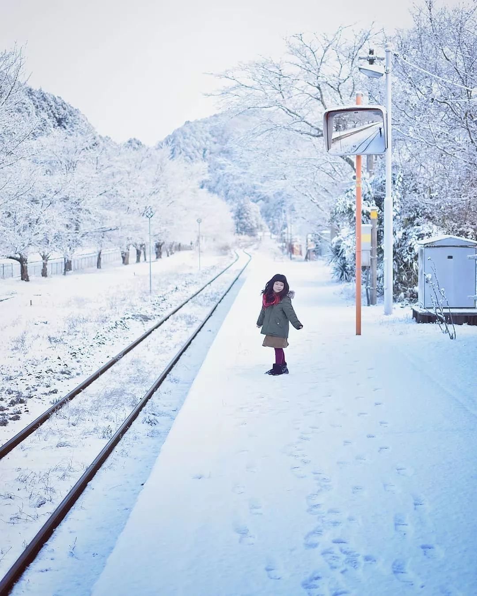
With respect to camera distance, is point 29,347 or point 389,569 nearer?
point 389,569

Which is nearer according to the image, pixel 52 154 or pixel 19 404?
pixel 19 404

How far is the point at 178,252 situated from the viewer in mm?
77438

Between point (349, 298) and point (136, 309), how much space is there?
6.69m

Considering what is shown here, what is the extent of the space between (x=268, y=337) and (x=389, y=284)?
19.6 ft

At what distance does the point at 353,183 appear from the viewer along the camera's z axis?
67.3ft

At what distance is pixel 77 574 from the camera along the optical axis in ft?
12.5

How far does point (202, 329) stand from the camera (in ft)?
45.9

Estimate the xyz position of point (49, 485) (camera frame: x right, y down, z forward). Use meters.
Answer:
(-1.67, 1.66, 5.16)

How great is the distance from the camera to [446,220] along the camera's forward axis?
52.8 feet

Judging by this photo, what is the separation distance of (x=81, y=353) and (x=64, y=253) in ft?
79.4

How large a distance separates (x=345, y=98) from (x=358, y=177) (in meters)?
10.7

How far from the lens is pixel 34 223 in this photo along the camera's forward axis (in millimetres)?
28297

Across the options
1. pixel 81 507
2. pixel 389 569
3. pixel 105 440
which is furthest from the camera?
pixel 105 440

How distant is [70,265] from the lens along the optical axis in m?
36.5

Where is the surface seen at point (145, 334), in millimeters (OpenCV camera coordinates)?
(-2007, 800, 12680)

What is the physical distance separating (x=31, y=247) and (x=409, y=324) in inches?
896

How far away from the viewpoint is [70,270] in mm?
37219

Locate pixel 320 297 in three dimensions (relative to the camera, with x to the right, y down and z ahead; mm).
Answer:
(2668, -7, 18938)

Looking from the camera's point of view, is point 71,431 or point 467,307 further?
point 467,307

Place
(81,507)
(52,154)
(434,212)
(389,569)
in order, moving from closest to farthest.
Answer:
(389,569), (81,507), (434,212), (52,154)

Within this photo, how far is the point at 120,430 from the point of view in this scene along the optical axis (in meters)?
6.37

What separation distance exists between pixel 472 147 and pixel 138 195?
115 ft
